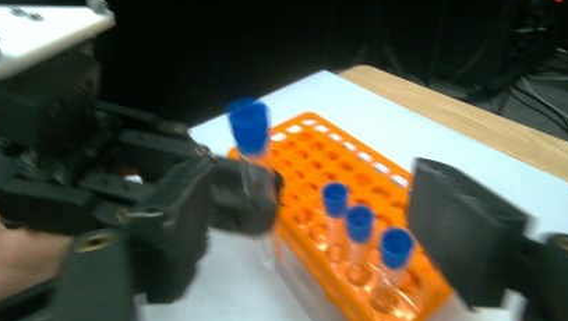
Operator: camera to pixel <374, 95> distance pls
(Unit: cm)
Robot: approximately 48.3 centimeters
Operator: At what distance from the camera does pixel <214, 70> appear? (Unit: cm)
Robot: approximately 111.6 centimeters
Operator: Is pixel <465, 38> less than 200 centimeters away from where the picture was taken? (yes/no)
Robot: yes
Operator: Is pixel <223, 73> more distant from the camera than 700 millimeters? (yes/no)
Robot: yes
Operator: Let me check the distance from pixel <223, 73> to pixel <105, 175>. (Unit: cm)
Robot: approximately 107.0 centimeters
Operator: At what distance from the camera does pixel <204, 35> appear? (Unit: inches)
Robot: approximately 40.7 inches
